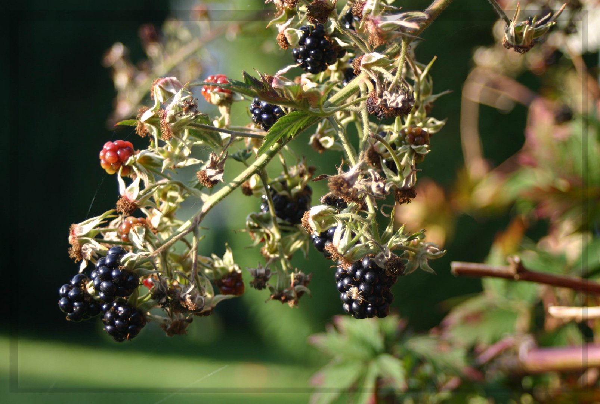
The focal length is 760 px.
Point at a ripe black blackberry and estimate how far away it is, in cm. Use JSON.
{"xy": [365, 289], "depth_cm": 23.4}
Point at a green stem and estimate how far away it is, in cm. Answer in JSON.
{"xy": [221, 195], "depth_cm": 25.3}
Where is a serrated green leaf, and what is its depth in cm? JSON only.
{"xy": [287, 128], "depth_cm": 23.4}
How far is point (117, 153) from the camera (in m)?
0.268
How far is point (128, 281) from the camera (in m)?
0.245
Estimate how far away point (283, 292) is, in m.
0.283
